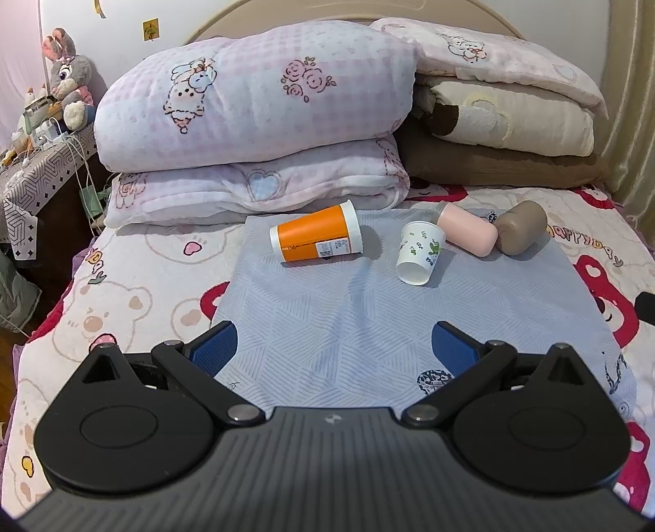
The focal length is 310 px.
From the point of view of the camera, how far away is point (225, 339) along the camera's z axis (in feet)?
0.402

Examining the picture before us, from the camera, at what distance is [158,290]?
470 millimetres

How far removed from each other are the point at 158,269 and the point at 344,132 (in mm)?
418

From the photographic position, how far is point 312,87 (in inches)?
16.80

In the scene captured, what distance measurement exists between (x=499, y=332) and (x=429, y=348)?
0.355 ft

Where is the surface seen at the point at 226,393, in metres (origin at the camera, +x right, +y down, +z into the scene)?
(-0.026, 0.035, 0.067)

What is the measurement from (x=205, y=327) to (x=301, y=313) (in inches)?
5.92

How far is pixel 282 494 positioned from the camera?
0.038m

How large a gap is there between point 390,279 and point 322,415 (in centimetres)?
40.7

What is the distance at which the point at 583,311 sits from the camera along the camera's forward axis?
372mm

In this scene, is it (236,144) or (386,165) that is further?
(386,165)

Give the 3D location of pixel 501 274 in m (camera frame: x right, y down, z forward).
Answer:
(0.279, 0.036, 0.449)

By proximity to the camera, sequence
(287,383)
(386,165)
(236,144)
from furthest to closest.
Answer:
(386,165) → (236,144) → (287,383)

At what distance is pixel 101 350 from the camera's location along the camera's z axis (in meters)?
0.075

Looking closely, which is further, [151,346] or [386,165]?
[386,165]

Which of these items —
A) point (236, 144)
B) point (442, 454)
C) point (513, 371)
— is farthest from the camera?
point (236, 144)

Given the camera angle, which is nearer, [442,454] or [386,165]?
[442,454]

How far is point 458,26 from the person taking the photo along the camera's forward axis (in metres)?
0.724

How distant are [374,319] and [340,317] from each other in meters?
0.046

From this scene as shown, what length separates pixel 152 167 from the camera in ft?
1.604

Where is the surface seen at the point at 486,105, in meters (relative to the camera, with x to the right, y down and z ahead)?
(0.324, -0.310, 0.531)

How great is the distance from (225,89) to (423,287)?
44.6 cm

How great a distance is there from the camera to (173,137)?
0.447 m
